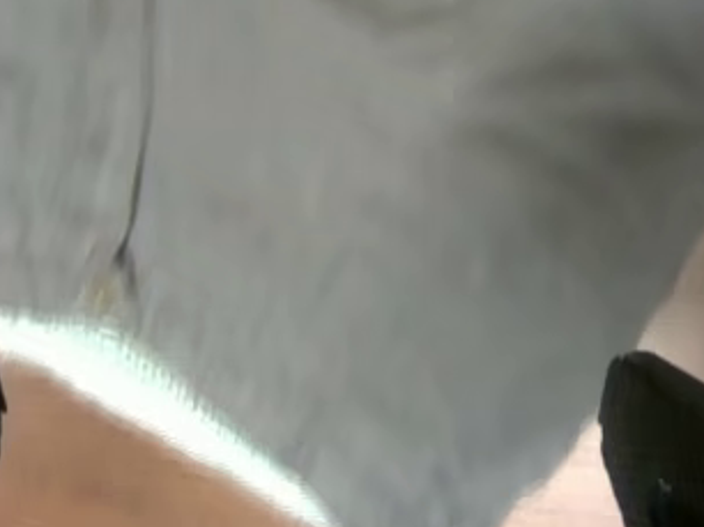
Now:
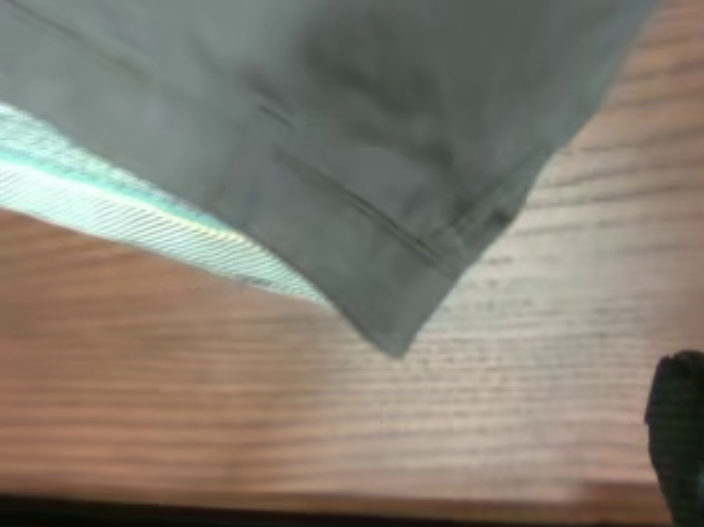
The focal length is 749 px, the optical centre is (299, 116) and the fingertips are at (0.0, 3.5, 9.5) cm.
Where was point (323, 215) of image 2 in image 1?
[357, 488]
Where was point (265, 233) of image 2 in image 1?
[319, 486]
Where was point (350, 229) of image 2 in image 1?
[376, 505]
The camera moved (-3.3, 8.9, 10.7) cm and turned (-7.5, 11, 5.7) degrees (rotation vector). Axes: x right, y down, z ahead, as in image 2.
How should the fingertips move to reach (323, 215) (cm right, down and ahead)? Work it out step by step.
Same point in image 1: (357, 488)
Lens distortion: small
With the camera's turn undone = (357, 488) rotated by (7.5, -11, -5.7) degrees = (244, 372)
Shift in y = 372 - 215 = 157 px
Pixels from centre = 372 - 116 = 256 px
Depth = (focal length · move down - pixels from centre · move ahead) / shift = (749 · 8.9 - 256 · 10.7) / 157 = (6666.1 - 2739.2) / 157 = 3926.9 / 157 = 25.0 cm
Right of the camera = (x - centre x) · depth / focal length = (323 - 299) · 25.0 / 749 = 0.8 cm
Down from the camera = (y - centre y) · depth / focal length = (215 - 116) · 25.0 / 749 = 3.3 cm
From the fingertips = (right, down, depth) - fingertips = (0.8, 3.3, 25.0) - (0.0, 3.5, 9.5) = (0.8, -0.2, 15.5) cm
Would closing now pinch that exact spot? no
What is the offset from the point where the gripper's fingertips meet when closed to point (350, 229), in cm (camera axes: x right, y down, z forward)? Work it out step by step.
Same point in image 1: (376, 505)
Lens distortion: small
With the camera's turn undone = (376, 505) rotated by (7.5, -11, -5.7) degrees = (263, 384)
Shift in y = 384 - 229 = 155 px
Pixels from centre = 384 - 116 = 268 px
Depth = (focal length · move down - pixels from centre · move ahead) / shift = (749 · 8.9 - 268 · 10.7) / 155 = (6666.1 - 2867.6) / 155 = 3798.5 / 155 = 24.5 cm
Right of the camera = (x - centre x) · depth / focal length = (350 - 299) · 24.5 / 749 = 1.7 cm
Down from the camera = (y - centre y) · depth / focal length = (229 - 116) · 24.5 / 749 = 3.7 cm
From the fingertips = (right, down, depth) - fingertips = (1.7, 3.7, 24.5) - (0.0, 3.5, 9.5) = (1.7, 0.2, 15.0) cm
Would closing now pinch that exact spot? no
